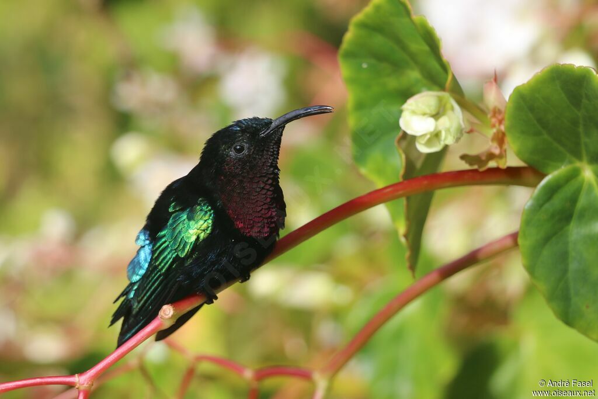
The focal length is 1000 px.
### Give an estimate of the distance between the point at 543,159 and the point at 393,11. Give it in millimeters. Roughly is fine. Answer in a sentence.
The distance separating the point at 543,159 and the point at 393,11 is roughly 79 millimeters.

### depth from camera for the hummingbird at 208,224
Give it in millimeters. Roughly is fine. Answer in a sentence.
Along the camera's viewing axis, the hummingbird at 208,224 is 331 millimeters out.

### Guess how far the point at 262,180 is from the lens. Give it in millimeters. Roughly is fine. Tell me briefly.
The camera depth at the point at 262,180 is 334 millimeters.

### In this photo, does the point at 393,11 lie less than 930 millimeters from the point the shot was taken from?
yes

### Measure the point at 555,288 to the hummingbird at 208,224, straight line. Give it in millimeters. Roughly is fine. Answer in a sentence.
A straight line from the point at 555,288 to the hummingbird at 208,224 would be 124 millimeters long.

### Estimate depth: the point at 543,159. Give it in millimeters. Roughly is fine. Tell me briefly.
The point at 543,159 sits 357 millimeters from the camera.

